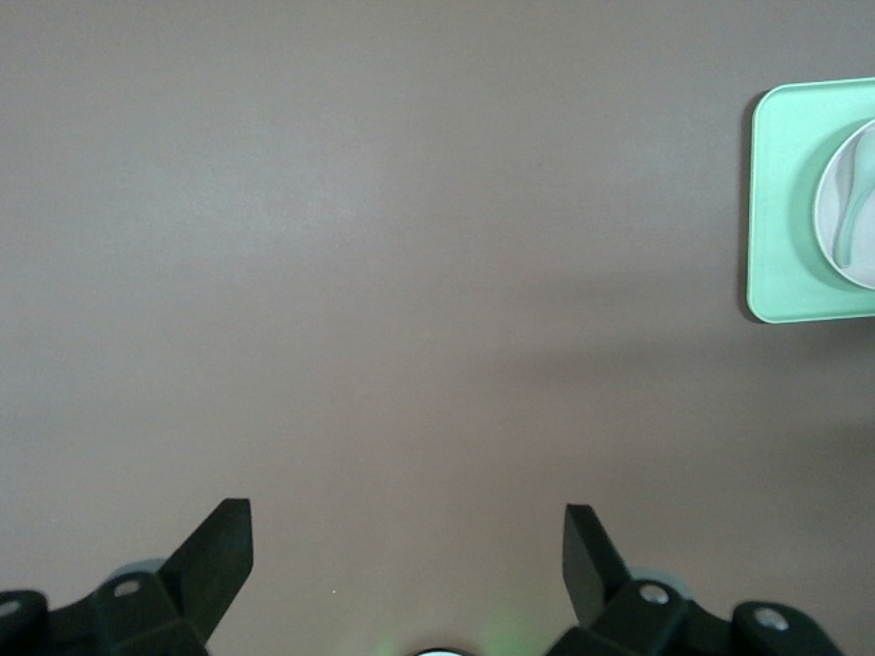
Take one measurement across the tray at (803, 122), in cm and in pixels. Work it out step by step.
Actual span ~ 26.8 cm
Edge pixels: (811, 84), (811, 320)
Span in pixels = 320 - 84 = 236 px
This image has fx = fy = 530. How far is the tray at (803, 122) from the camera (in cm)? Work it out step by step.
Distance from the camera = focal length * actual span / span in pixels = 530 * 26.8 / 236 = 60.2 cm
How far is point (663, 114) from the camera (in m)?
0.590
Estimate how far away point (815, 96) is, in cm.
58.5
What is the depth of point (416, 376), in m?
0.642
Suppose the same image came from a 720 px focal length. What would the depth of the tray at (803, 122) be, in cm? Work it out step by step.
Distance from the camera = focal length * actual span / span in pixels = 720 * 26.8 / 236 = 81.8 cm
